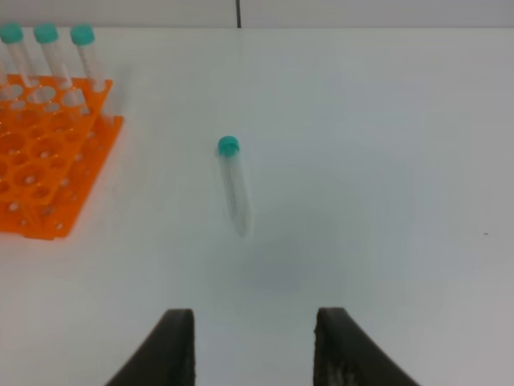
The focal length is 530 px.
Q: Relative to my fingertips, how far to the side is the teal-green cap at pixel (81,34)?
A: 0.128 m to the left
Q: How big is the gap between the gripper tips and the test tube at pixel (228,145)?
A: About 0.416 m
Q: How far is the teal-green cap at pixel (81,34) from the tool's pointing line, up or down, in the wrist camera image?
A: 0.034 m up
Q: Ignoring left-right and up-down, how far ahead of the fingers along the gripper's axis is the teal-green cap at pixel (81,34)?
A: About 0.403 m
